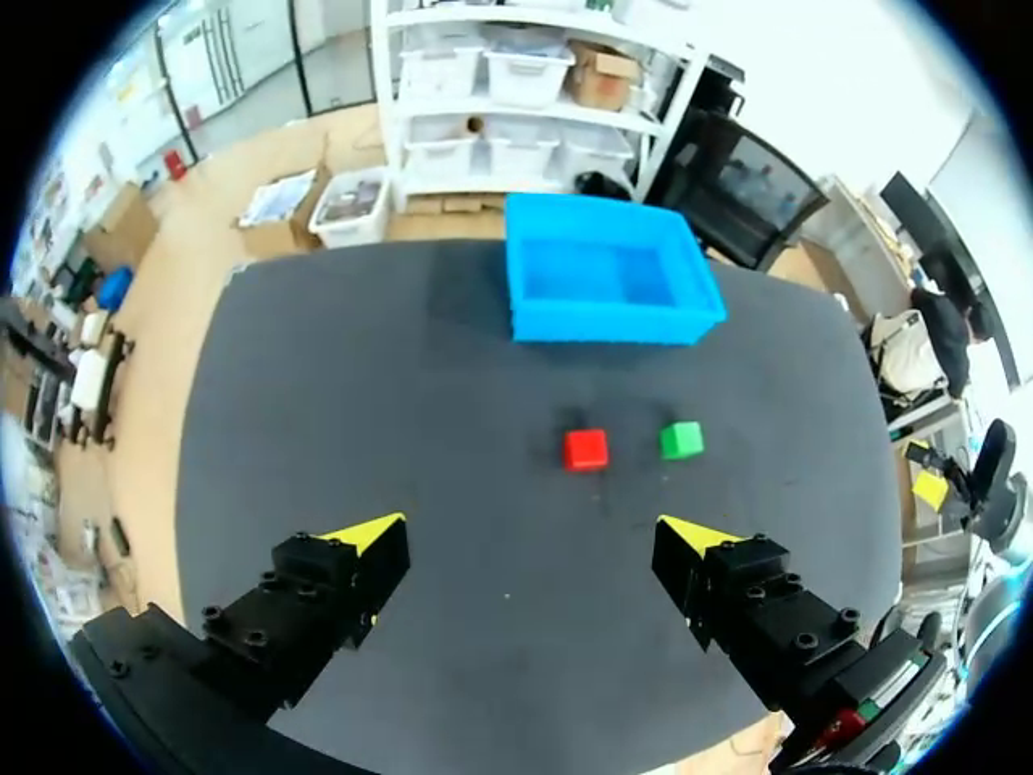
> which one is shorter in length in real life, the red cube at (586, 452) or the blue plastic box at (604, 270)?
the red cube
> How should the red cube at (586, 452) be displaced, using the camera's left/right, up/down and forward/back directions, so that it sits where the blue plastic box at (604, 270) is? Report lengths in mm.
44 mm to the right, 206 mm up and 114 mm forward
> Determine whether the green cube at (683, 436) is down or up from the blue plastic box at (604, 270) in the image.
down
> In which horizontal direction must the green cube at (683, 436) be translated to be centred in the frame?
left
